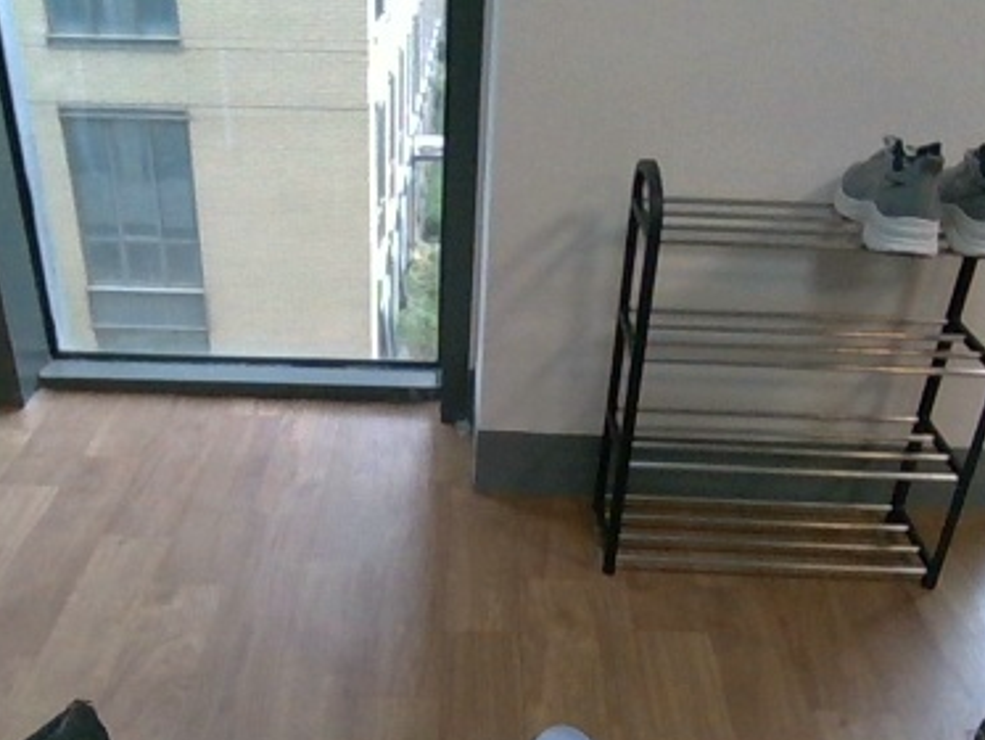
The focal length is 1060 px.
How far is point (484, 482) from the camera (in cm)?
159.0
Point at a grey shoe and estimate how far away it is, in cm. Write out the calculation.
Position in the image: (885, 194)
Edge pixels: (886, 248), (890, 135)
Size in the image = sqrt((890 - 886)^2 + (248 - 135)^2) = 113 px
True size ≈ 13.7 cm
Depth = focal length * true size / size in the image = 1060 * 13.7 / 113 = 128.5 cm
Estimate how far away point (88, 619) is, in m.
1.306
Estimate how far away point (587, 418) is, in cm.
152.9
